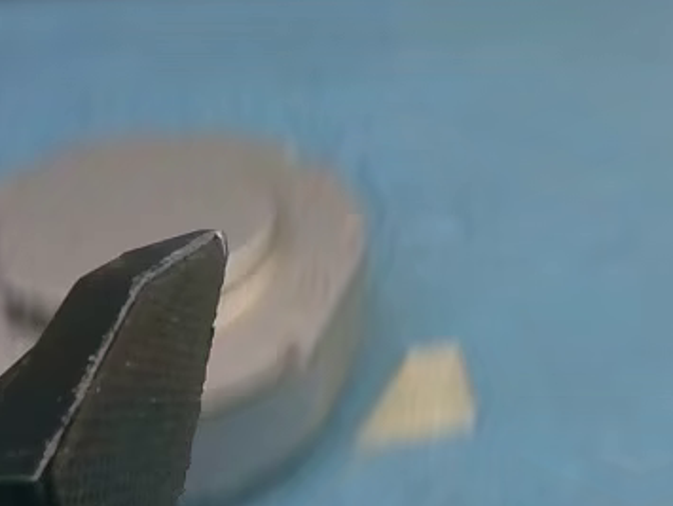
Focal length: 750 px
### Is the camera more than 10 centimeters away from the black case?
I can't find the black case in this picture.

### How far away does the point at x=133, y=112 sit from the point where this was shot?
30.9 centimeters

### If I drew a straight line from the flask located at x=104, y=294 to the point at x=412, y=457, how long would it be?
There isn't a flask in this view.

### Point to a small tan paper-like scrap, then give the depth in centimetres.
x=418, y=397, 18.9 centimeters

